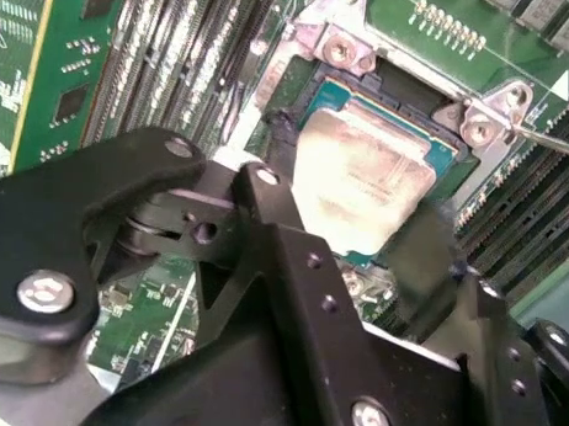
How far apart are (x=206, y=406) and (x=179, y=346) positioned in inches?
6.23

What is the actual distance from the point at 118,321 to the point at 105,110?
9.7 centimetres

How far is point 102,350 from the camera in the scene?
8.55 inches

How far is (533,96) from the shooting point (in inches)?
5.31

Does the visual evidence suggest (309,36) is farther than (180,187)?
Yes

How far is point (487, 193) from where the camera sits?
154mm

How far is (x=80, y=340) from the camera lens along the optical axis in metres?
0.06

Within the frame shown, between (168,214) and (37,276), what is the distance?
0.04 m

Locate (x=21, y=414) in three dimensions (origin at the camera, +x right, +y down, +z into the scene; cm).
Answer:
(-3.1, 2.4, 5.9)

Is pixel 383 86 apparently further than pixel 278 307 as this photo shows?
Yes

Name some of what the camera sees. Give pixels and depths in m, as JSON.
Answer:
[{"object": "flat silver-grey square cpu", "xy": [356, 172], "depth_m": 0.145}]

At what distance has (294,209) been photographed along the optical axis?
0.342 feet

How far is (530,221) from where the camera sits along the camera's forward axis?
0.16 metres

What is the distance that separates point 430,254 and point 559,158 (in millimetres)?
52

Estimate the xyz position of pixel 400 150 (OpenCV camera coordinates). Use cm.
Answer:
(3.3, -1.8, 13.9)

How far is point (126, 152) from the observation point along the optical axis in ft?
0.32

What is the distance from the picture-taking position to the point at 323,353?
0.07 m

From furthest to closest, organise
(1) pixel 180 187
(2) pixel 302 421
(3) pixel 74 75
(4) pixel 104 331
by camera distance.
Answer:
(4) pixel 104 331 → (3) pixel 74 75 → (1) pixel 180 187 → (2) pixel 302 421
